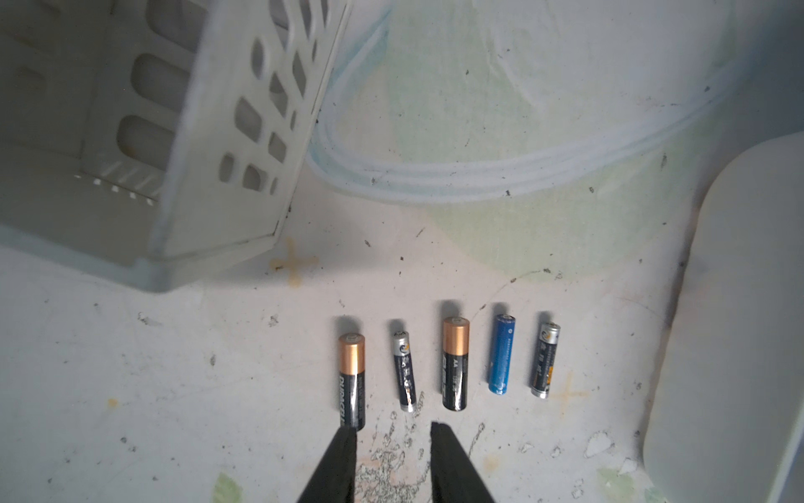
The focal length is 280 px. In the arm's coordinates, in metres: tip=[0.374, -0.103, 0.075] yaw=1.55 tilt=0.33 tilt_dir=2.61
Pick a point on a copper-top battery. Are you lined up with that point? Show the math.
Copper-top battery: pixel (350, 341)
Going straight down, the gripper lands at: (376, 339)
Offset right in the image ≈ -0.014 m
Offset up in the image ≈ 0.004 m
Image right, in the arm's axes = (cos(yaw), sin(yaw)) = (cos(1.55), sin(1.55)) = (0.021, 1.000)
Image up, in the arm's axes = (-sin(yaw), cos(yaw)) = (-1.000, 0.021)
Move = offset right × image right + offset up × image up = -0.014 × (0.021, 1.000) + 0.004 × (-1.000, 0.021) = (-0.004, -0.014) m
New position = tip + move = (0.374, -0.103) + (-0.004, -0.014) = (0.370, -0.117) m
Length of the move = √((-0.004)² + (-0.014)²) = 0.015 m
Lined up (within 0.02 m)? 0.015 < 0.02, so yes
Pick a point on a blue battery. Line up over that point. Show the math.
Blue battery: pixel (503, 322)
Going straight down, the gripper lands at: (376, 339)
Offset right in the image ≈ 0.070 m
Offset up in the image ≈ 0.008 m
Image right, in the arm's axes = (cos(yaw), sin(yaw)) = (cos(1.55), sin(1.55)) = (0.021, 1.000)
Image up, in the arm's axes = (-sin(yaw), cos(yaw)) = (-1.000, 0.021)
Move = offset right × image right + offset up × image up = 0.070 × (0.021, 1.000) + 0.008 × (-1.000, 0.021) = (-0.007, 0.070) m
New position = tip + move = (0.374, -0.103) + (-0.007, 0.070) = (0.367, -0.033) m
Length of the move = √((-0.007)² + 0.070²) = 0.070 m
Lined up before moving (within 0.02 m)? 0.070 ≥ 0.02, so no
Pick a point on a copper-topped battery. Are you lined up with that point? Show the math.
Copper-topped battery: pixel (456, 325)
Going straight down, the gripper lands at: (376, 339)
Offset right in the image ≈ 0.042 m
Offset up in the image ≈ 0.009 m
Image right, in the arm's axes = (cos(yaw), sin(yaw)) = (cos(1.55), sin(1.55)) = (0.021, 1.000)
Image up, in the arm's axes = (-sin(yaw), cos(yaw)) = (-1.000, 0.021)
Move = offset right × image right + offset up × image up = 0.042 × (0.021, 1.000) + 0.009 × (-1.000, 0.021) = (-0.008, 0.042) m
New position = tip + move = (0.374, -0.103) + (-0.008, 0.042) = (0.366, -0.061) m
Length of the move = √((-0.008)² + 0.042²) = 0.043 m
Lined up (within 0.02 m)? 0.043 ≥ 0.02, so no
